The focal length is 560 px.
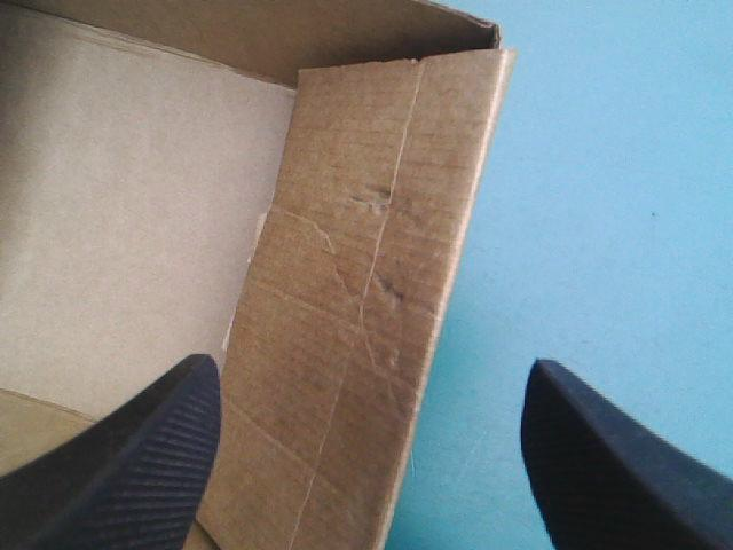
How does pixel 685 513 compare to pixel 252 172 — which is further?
pixel 252 172

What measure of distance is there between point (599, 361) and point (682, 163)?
100 millimetres

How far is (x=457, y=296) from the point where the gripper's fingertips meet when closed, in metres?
0.153

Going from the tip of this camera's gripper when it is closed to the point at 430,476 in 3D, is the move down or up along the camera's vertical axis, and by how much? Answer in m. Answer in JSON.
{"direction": "down", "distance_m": 0.074}

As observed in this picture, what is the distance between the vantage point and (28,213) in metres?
0.277

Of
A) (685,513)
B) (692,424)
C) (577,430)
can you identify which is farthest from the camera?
(692,424)

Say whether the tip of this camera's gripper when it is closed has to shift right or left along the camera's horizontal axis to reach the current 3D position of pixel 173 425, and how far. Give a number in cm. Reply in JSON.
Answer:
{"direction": "left", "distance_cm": 3.4}

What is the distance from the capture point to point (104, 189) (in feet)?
0.905

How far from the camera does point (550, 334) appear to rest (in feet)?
0.871

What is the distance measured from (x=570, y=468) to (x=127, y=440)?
2.84 inches

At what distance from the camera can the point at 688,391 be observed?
26.1 centimetres

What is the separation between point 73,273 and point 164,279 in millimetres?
44

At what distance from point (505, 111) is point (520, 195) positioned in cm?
4.1

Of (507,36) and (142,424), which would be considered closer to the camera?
(142,424)

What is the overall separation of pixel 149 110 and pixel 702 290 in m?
0.274

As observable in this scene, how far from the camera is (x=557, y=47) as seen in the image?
0.892ft

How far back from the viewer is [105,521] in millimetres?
73

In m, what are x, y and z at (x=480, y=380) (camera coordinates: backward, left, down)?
(-0.266, -0.054, 0.062)

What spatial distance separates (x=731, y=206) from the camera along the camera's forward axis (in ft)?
0.869

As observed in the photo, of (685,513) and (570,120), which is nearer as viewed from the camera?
(685,513)

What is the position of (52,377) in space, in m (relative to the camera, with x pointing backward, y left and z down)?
(-0.274, 0.150, 0.062)

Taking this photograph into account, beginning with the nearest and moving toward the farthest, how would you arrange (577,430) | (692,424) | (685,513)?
(685,513) → (577,430) → (692,424)

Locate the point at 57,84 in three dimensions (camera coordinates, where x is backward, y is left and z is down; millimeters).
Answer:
(-279, 150, -80)

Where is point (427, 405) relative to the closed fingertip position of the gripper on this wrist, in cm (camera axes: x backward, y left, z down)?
(-14.4, -2.8, 4.1)

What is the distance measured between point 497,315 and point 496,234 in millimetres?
38

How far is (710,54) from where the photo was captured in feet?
0.881

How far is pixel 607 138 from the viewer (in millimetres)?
269
